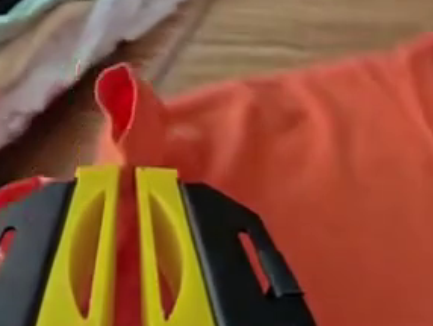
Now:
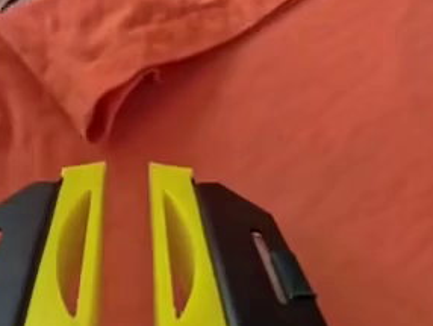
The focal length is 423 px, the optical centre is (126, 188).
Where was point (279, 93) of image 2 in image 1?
out of view
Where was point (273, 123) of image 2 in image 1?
out of view
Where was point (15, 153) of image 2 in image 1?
out of view
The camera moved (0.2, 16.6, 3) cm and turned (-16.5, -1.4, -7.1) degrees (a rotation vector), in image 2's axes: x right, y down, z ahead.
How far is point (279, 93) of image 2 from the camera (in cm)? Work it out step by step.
Match in image 1: out of view, so can't triangulate
Depth by eye ≈ 20.4 cm
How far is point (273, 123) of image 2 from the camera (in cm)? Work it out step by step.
Match in image 1: out of view, so can't triangulate
Depth by eye ≈ 20.1 cm
